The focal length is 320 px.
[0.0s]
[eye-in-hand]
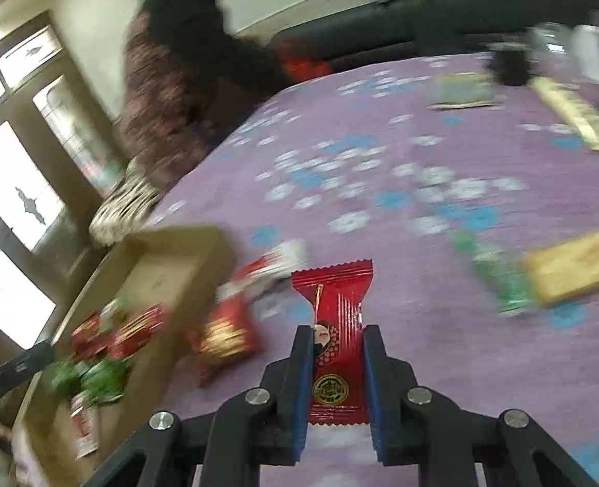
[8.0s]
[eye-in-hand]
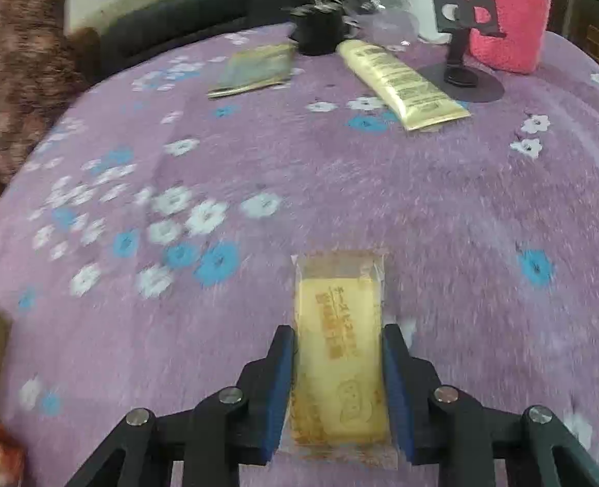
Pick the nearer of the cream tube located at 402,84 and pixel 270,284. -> The closer one is pixel 270,284.
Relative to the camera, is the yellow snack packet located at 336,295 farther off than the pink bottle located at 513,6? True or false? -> False.
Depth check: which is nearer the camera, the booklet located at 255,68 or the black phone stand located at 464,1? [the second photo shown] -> The black phone stand, by the look of it.
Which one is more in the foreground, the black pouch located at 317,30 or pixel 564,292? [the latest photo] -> Pixel 564,292 is closer.
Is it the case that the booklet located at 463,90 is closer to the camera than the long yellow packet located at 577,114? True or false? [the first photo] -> False.
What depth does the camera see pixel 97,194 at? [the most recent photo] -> About 23.5cm from the camera.
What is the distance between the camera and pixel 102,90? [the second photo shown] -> The depth is 44.7cm.
